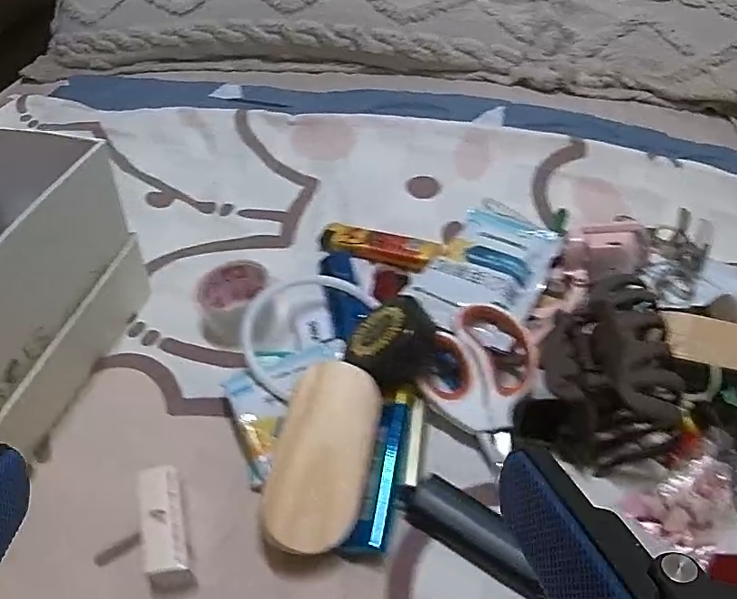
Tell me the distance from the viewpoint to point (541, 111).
43.6 centimetres.

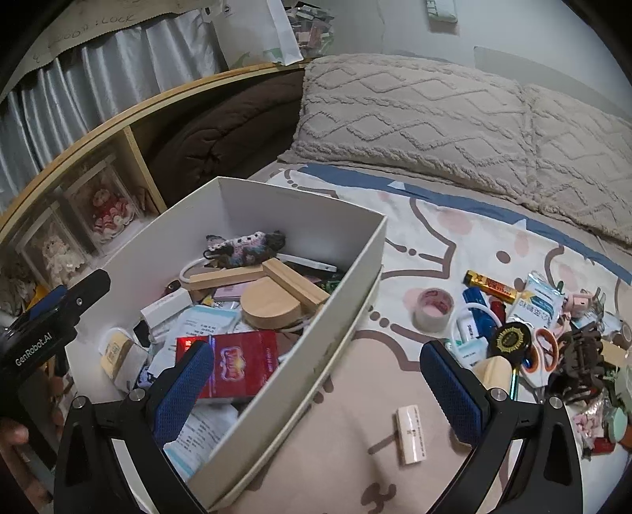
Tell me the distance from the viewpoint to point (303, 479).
15.8 centimetres.

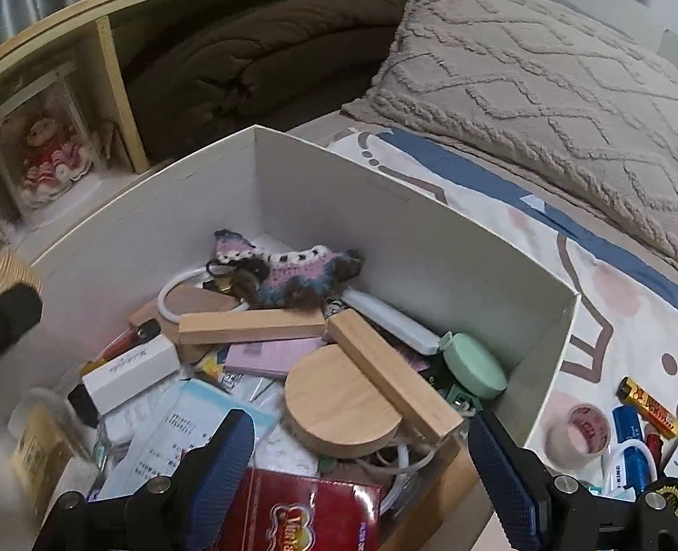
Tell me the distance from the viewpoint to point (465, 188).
36.6 centimetres.

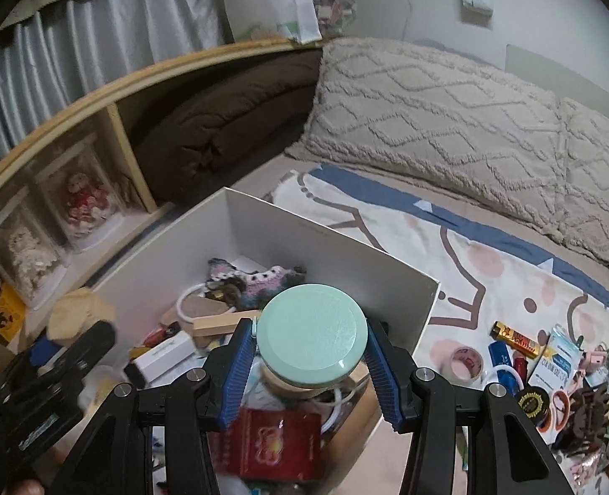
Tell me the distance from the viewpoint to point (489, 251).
31.5 centimetres.

